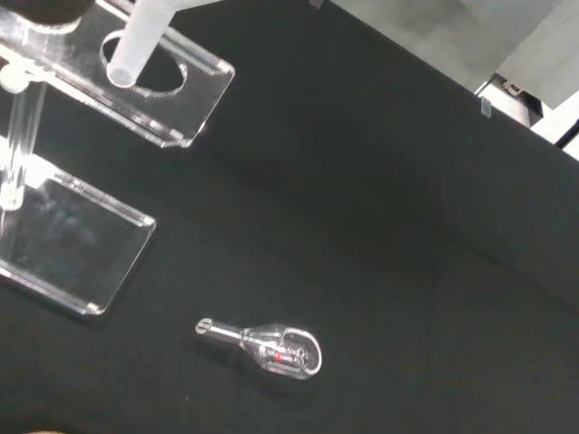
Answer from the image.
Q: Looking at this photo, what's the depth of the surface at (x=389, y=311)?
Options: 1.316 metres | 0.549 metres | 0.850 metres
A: 0.549 metres
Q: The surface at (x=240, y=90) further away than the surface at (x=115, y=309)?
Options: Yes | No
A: Yes
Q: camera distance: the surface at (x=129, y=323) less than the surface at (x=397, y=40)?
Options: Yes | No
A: Yes
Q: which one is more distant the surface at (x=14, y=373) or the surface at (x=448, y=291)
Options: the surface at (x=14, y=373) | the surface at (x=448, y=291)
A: the surface at (x=448, y=291)
